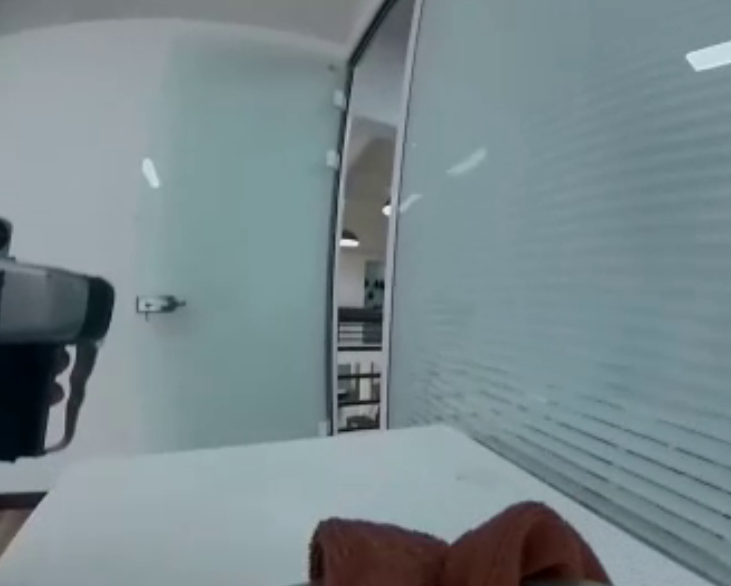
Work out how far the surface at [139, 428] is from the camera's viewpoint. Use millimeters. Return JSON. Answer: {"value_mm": 1540}
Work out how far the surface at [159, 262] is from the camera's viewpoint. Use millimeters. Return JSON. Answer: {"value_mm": 1634}
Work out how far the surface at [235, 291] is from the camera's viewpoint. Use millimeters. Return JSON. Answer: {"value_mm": 1729}
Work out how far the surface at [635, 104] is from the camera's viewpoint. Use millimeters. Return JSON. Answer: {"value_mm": 308}
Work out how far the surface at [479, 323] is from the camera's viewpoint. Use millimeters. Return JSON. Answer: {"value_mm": 554}
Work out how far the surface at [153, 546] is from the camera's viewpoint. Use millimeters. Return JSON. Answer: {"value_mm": 249}
